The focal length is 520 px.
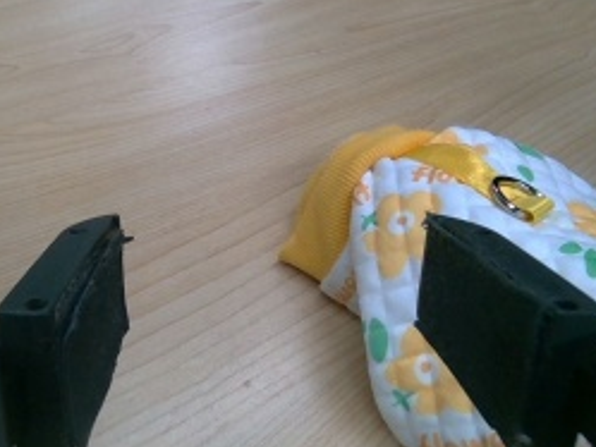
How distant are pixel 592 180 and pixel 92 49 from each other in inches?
11.57

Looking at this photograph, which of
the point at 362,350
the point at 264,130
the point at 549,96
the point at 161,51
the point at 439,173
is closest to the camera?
the point at 439,173

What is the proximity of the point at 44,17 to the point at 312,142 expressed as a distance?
0.19 metres

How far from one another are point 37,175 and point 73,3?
15.0cm

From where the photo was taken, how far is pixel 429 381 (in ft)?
0.57

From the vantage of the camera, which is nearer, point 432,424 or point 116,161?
point 432,424

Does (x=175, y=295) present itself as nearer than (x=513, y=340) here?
No

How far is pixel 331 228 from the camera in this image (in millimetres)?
212

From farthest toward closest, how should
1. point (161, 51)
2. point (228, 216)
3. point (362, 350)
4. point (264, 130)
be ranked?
point (161, 51)
point (264, 130)
point (228, 216)
point (362, 350)

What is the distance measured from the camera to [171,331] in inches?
7.93

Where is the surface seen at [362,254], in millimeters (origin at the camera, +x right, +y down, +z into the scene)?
(22, 11, 190)

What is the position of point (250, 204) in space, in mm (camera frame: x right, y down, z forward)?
(-24, -9, 249)

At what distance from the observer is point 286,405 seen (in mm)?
195

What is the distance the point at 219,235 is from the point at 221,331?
1.86 inches

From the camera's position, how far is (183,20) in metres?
0.33

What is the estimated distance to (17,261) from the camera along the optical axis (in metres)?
0.20

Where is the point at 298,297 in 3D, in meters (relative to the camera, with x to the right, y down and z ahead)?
(-0.001, 0.032, 0.224)

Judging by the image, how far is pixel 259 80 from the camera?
0.31 m

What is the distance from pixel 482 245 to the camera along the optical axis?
0.09 meters

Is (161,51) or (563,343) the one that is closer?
(563,343)

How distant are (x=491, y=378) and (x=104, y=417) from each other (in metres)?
0.14

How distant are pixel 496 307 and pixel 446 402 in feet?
0.32

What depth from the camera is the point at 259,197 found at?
0.832 ft
